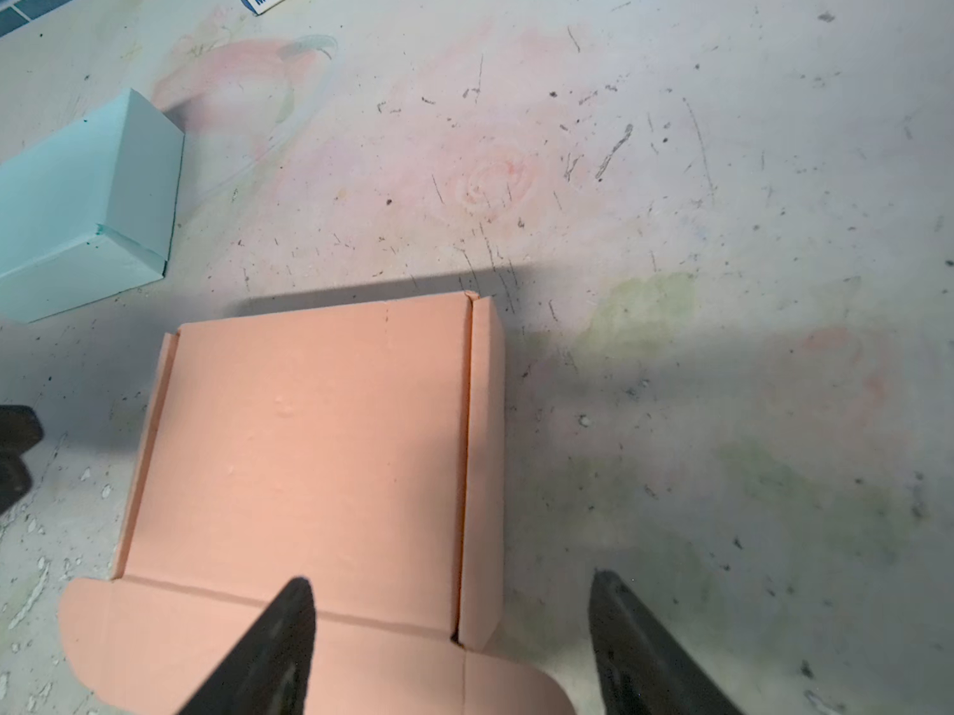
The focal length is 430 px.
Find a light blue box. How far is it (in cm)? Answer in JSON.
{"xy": [76, 207], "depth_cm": 26.3}
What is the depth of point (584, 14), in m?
0.218
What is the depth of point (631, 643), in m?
0.073
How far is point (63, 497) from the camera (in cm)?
26.0
